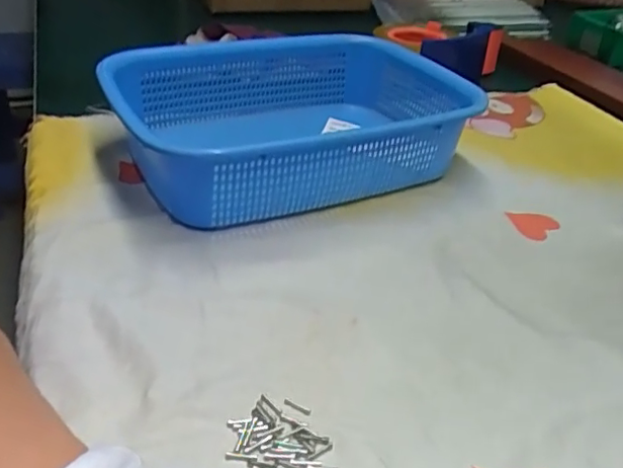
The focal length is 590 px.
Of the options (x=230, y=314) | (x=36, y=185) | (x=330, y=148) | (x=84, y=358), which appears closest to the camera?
(x=84, y=358)

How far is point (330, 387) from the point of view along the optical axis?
0.31m

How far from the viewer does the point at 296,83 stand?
0.59 metres

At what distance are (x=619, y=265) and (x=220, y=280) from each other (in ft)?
0.94

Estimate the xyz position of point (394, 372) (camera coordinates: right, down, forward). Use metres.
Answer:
(0.046, 0.077, 0.325)

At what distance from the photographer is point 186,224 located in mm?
421

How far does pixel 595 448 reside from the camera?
291mm

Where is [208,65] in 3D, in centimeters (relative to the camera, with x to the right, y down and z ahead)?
(-9.5, -15.6, 54.6)

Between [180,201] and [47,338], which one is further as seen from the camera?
[180,201]

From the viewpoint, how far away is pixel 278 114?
602 millimetres

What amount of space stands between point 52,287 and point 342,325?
17.7 cm

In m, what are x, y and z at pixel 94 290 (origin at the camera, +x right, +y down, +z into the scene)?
(-0.131, 0.034, 0.355)

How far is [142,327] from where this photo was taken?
13.03 inches

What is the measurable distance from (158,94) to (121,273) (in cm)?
21.6

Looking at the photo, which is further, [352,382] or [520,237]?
[520,237]

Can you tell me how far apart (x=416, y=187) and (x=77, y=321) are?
0.29 m

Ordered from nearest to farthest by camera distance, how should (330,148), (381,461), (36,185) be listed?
(381,461) → (330,148) → (36,185)

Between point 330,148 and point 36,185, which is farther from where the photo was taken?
point 36,185

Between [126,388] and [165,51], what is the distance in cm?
32.8

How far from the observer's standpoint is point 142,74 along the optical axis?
515 mm

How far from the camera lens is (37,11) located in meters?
1.95

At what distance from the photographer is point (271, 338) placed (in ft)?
1.12

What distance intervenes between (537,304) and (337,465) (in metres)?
0.18
